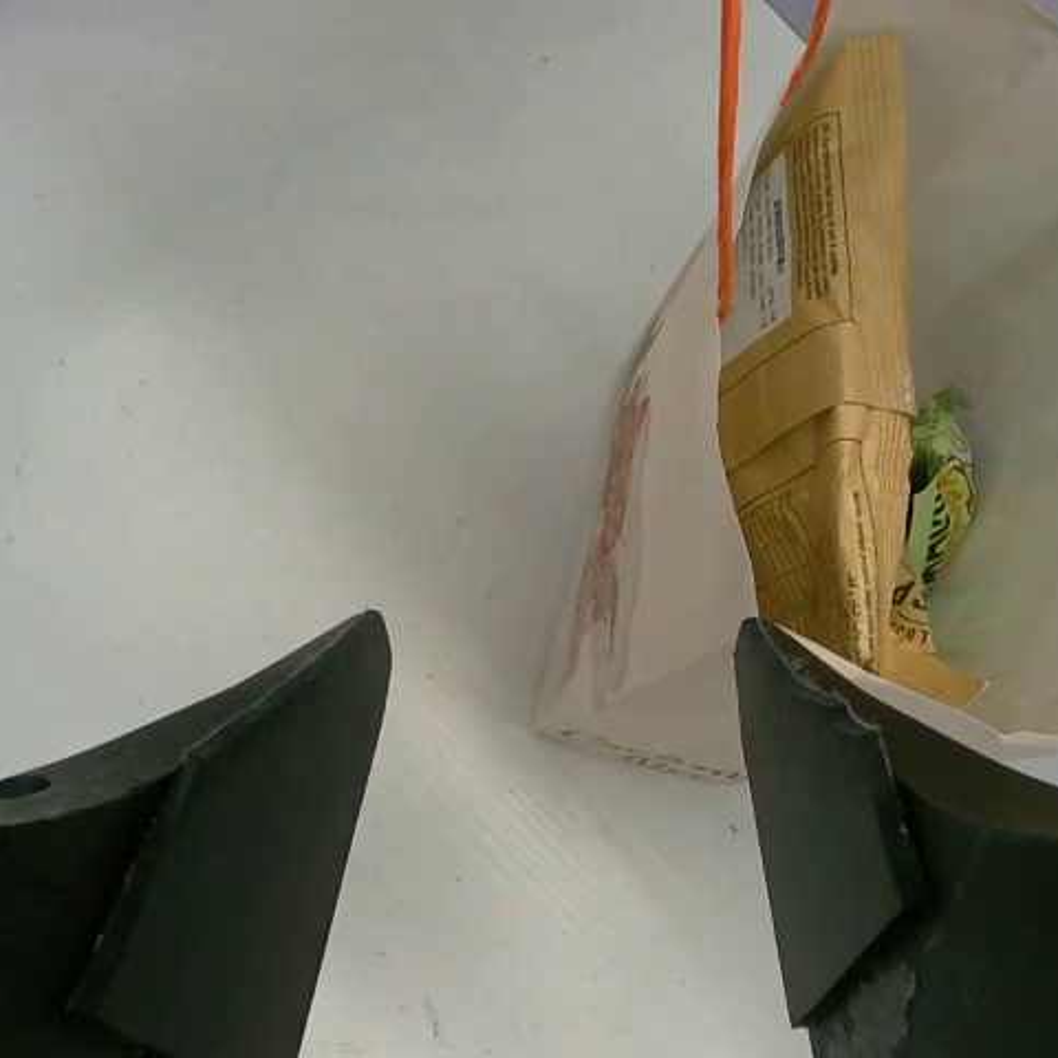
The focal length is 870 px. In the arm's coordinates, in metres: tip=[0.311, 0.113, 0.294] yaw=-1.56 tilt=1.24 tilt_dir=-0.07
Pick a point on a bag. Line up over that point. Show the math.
Bag: at (642, 574)
Where the gripper would land: (445, 767)
Error right in the image ~ 0.036 m
Error up in the image ~ 0.038 m
Image right, in the arm's axes = (cos(yaw), sin(yaw)) = (cos(-1.56), sin(-1.56)) = (0.011, -1.000)
Image up, in the arm's axes = (-sin(yaw), cos(yaw)) = (1.000, 0.011)
Move = error right * image right + error up * image up = 0.036 * (0.011, -1.000) + 0.038 * (1.000, 0.011) = (0.038, -0.036) m
Target = tip + move = (0.311, 0.113) + (0.038, -0.036) = (0.349, 0.077) m
Length of the move = sqrt(0.038**2 + (-0.036)**2) = 0.052 m
Lined up before moving (within 0.02 m)? 0.052 >= 0.02, so no
